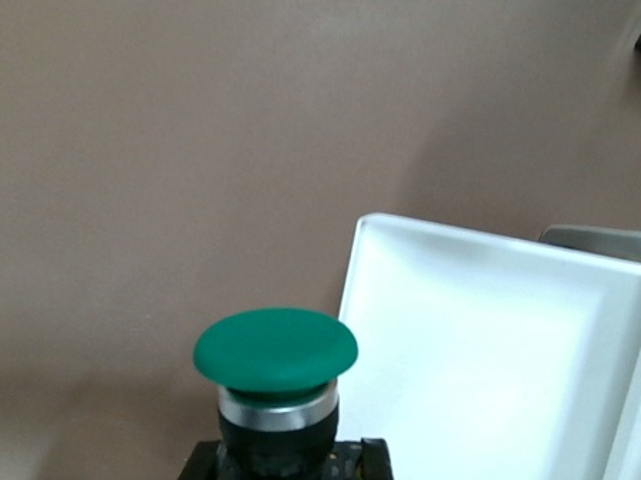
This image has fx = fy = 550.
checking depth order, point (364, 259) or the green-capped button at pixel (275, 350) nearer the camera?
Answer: the green-capped button at pixel (275, 350)
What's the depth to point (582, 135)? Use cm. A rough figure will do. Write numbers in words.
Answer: thirty-nine centimetres
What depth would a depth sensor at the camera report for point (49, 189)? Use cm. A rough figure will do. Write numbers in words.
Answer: forty centimetres
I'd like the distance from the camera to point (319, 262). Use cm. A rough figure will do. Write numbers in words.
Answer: forty centimetres
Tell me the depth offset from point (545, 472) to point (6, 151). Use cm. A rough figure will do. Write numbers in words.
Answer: five centimetres
